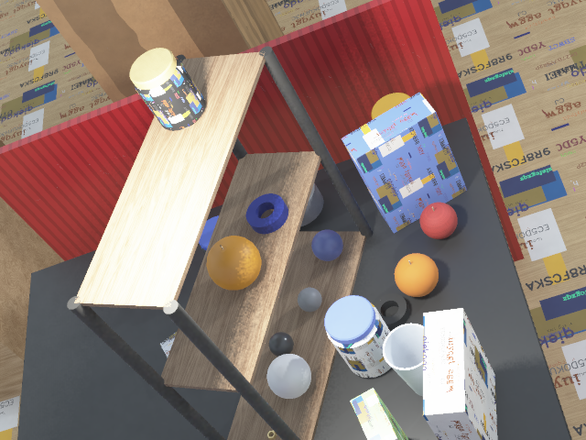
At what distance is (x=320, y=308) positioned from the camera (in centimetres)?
170.3

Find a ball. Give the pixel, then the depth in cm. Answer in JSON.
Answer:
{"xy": [281, 344], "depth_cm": 164.1}

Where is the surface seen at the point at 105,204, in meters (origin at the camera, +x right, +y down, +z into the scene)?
(-0.408, -0.033, 2.115)

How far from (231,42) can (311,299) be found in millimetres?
1146

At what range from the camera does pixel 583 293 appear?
2.312m

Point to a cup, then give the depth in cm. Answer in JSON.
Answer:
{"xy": [406, 354], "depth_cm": 153.1}

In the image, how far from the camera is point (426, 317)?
1376mm

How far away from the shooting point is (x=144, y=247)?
128.1cm

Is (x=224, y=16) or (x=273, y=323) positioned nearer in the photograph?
(x=273, y=323)

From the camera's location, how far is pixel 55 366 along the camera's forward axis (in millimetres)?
1872

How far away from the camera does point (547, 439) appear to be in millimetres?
1418

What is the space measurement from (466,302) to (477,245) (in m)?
0.115

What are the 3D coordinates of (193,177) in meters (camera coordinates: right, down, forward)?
(-0.136, -0.058, 1.324)

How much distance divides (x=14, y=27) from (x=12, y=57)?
0.194 meters

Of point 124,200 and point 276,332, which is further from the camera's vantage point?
point 276,332

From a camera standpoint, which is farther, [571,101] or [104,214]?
[571,101]

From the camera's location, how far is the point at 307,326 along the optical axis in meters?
1.691

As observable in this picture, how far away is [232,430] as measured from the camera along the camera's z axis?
1624 millimetres

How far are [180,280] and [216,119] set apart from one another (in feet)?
0.883
